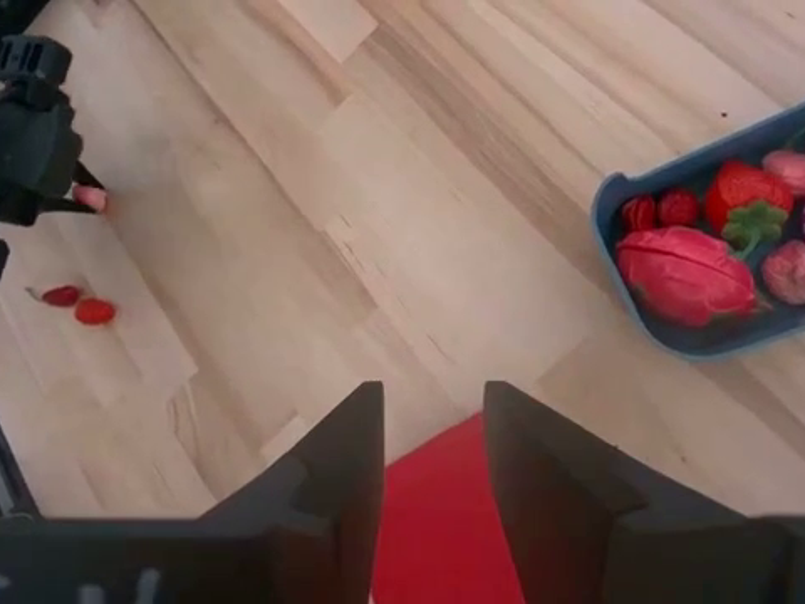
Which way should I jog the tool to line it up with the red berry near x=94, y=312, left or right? It's left for the red berry near x=94, y=312.
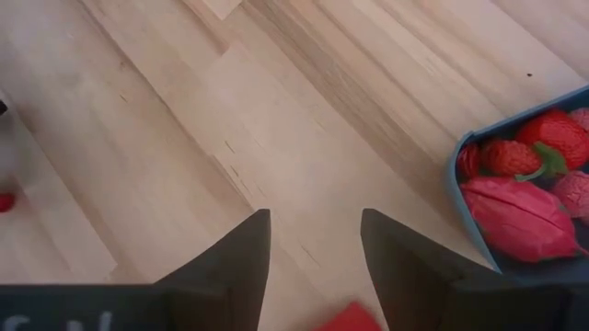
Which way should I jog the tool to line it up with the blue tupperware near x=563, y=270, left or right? It's right for the blue tupperware near x=563, y=270.
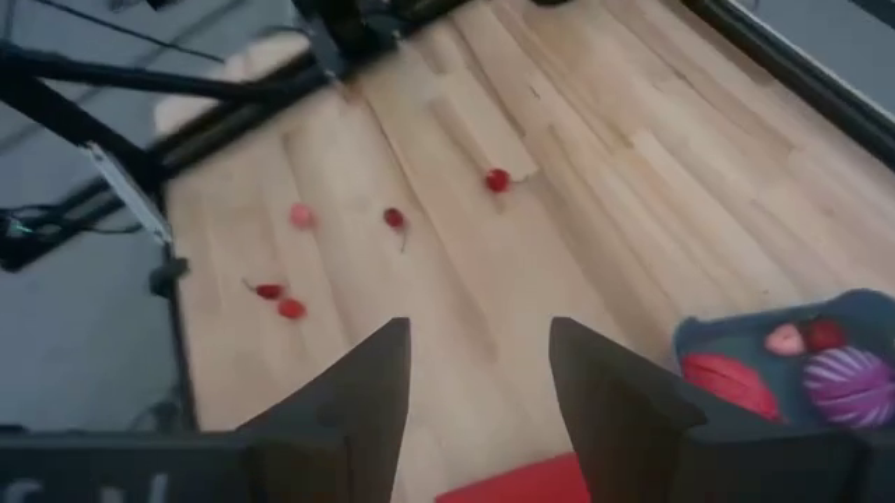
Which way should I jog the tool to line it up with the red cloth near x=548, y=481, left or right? It's right for the red cloth near x=548, y=481.
